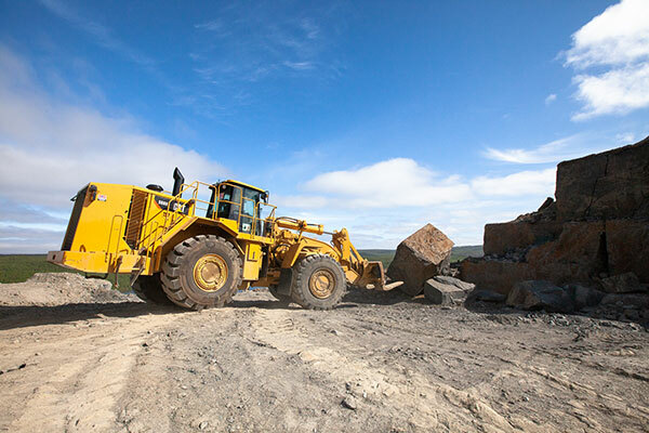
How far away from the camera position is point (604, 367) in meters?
4.06

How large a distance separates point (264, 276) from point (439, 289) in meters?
4.93

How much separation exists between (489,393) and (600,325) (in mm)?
5218

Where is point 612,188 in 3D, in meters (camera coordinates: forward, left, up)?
(9.72, -8.48, 0.81)

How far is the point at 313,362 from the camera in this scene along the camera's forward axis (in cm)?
376

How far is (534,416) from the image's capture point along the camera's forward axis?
2686 millimetres

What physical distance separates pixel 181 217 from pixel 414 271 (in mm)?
6972

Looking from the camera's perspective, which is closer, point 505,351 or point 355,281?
point 505,351

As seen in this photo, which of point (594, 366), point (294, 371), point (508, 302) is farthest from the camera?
point (508, 302)

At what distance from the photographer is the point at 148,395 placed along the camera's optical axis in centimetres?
279

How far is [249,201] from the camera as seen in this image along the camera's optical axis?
839cm

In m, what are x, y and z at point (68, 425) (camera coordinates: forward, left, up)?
(2.32, 1.79, -1.47)

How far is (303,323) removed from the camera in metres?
6.32

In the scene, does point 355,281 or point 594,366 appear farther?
point 355,281

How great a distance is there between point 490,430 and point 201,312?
19.0ft

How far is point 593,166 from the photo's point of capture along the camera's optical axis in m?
10.3

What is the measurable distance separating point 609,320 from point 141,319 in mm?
9254

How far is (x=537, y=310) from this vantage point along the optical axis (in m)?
7.79

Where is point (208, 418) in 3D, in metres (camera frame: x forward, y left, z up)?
(2.45, 0.86, -1.49)

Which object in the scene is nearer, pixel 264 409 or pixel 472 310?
pixel 264 409

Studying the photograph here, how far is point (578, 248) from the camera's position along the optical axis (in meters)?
9.43

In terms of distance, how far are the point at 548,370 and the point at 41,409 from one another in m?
4.96

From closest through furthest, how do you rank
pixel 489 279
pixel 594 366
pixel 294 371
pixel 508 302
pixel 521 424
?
pixel 521 424 < pixel 294 371 < pixel 594 366 < pixel 508 302 < pixel 489 279
